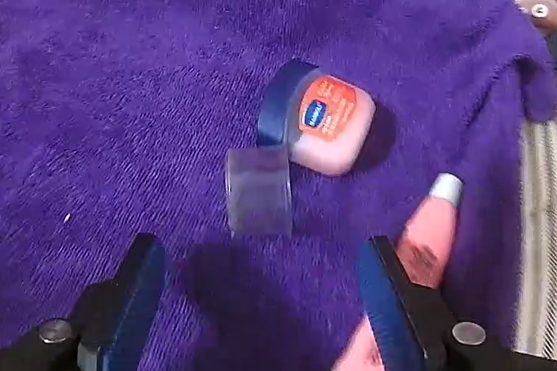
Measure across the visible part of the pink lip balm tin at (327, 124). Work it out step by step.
True span ≈ 3.6 cm
Edge pixels: (265, 94), (363, 142)
Span in pixels = √((363 - 265)² + (142 - 94)²) = 109 px
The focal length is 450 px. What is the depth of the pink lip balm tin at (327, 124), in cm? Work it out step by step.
Distance from the camera = focal length × true span / span in pixels = 450 × 3.6 / 109 = 14.9 cm
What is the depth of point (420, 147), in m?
0.157
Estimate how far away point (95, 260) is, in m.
0.135
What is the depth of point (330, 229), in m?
0.142
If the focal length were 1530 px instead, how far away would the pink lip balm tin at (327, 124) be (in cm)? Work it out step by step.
Distance from the camera = focal length × true span / span in pixels = 1530 × 3.6 / 109 = 50.5 cm
